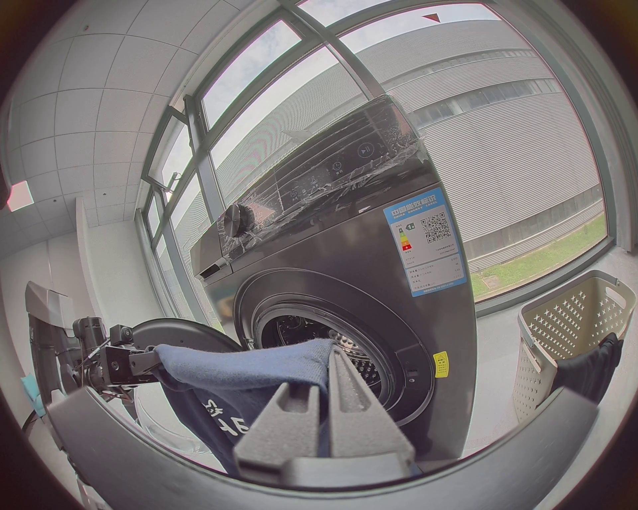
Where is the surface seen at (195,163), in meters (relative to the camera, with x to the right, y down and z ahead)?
(-1.171, -0.868, 1.299)

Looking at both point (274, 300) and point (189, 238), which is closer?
point (274, 300)

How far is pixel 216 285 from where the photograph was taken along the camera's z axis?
38.7cm

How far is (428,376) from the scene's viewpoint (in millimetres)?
199

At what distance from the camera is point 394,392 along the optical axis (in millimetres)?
236

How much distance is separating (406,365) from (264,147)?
4.746ft

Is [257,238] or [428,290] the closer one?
[428,290]

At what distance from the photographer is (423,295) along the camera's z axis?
17.9 cm

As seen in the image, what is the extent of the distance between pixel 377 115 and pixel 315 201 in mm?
123

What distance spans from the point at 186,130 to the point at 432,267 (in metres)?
2.56

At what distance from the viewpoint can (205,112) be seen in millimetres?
1316

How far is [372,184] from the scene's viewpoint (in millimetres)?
175

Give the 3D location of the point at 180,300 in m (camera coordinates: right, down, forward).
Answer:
(-2.426, 0.806, 2.456)

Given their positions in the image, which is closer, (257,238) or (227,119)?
(257,238)

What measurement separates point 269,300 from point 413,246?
264 mm

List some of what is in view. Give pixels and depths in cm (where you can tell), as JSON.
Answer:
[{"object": "washing machine", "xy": [346, 219], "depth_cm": 19.9}, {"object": "basket", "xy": [572, 326]}]

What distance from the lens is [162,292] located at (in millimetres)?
2654

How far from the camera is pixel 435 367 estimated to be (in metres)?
0.19
